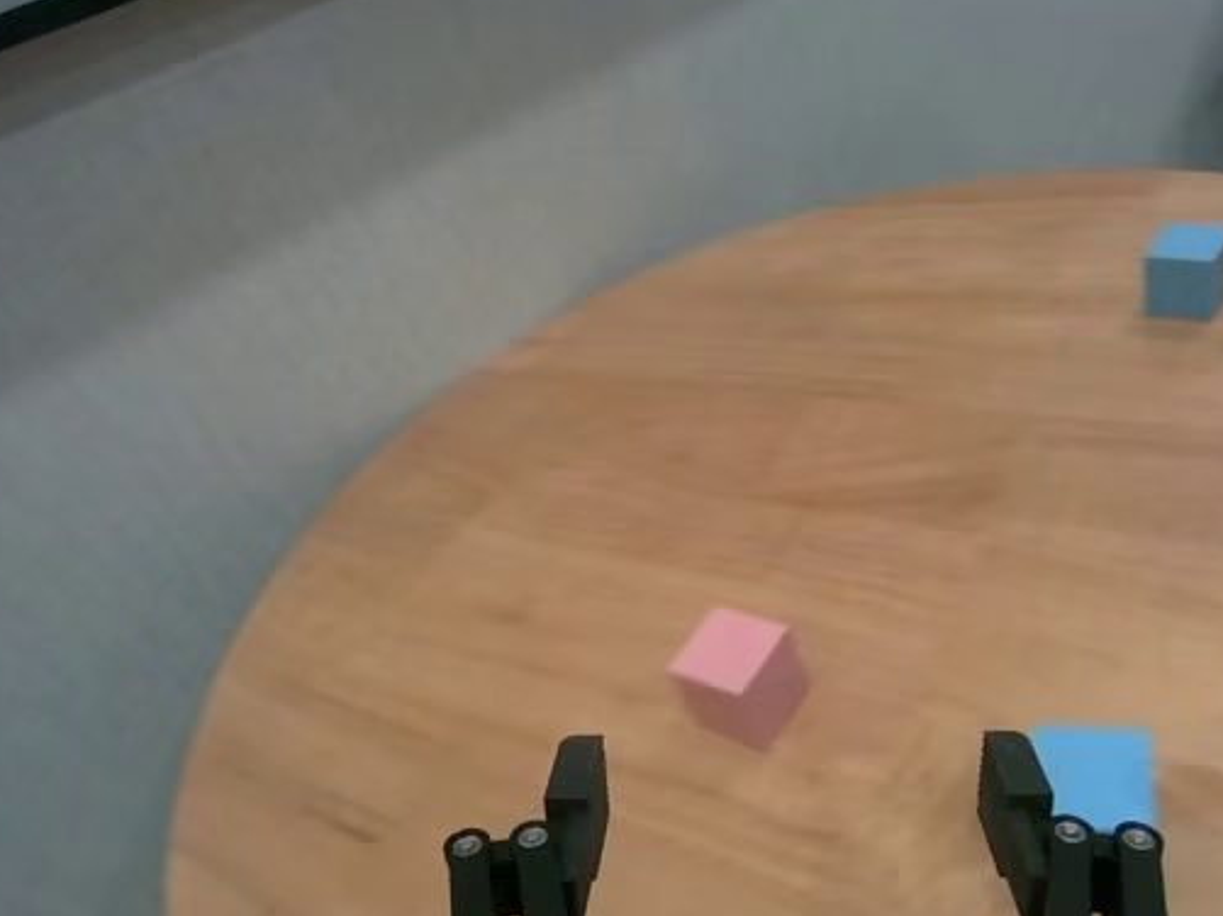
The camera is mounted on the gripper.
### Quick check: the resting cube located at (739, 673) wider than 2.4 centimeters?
yes

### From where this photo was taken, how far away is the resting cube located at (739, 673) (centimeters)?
30.0 centimeters

